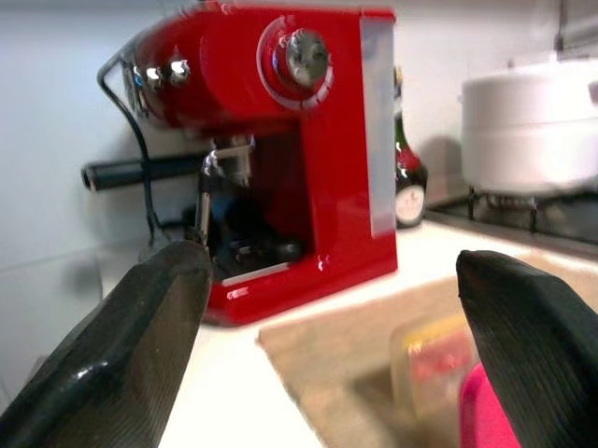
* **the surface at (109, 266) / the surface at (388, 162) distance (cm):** 39.6
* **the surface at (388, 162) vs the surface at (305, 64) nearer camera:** surface at (305, 64)
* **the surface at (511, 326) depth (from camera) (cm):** 7.5
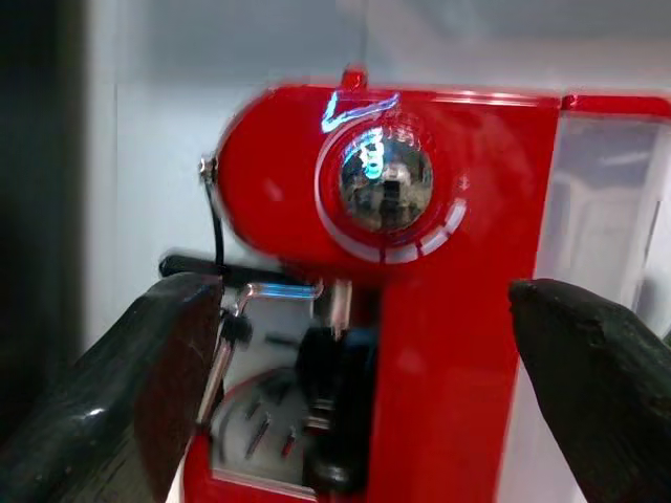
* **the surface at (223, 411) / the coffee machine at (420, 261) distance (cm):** 21.4
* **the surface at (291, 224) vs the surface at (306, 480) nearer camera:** surface at (291, 224)
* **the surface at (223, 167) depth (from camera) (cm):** 22.4
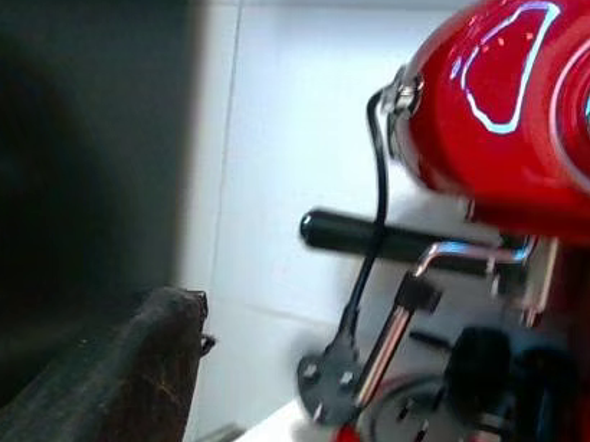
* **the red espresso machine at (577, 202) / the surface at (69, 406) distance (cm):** 22.3
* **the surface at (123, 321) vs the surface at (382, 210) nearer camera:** surface at (123, 321)
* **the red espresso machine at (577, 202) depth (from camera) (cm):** 23.2
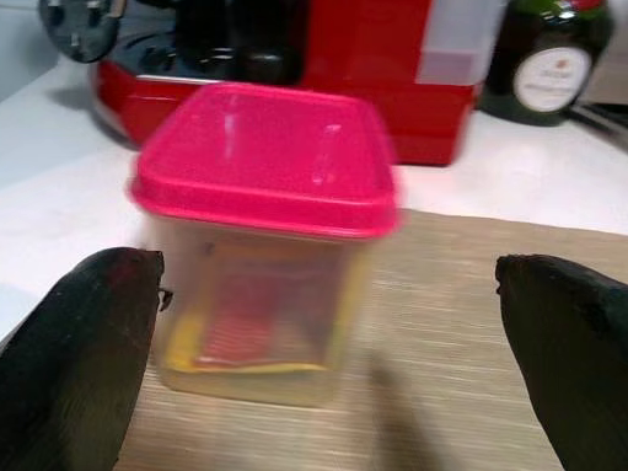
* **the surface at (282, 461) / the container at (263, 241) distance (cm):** 6.0
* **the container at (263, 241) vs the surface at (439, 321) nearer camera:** container at (263, 241)
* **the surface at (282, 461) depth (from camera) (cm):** 13.5
